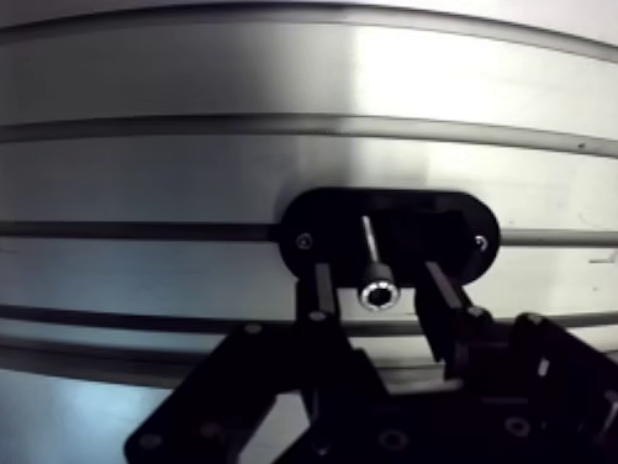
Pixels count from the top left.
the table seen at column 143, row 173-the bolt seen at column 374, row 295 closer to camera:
bolt
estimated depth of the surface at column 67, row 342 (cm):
23.4
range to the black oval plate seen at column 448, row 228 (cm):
20.5
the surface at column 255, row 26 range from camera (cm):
18.9
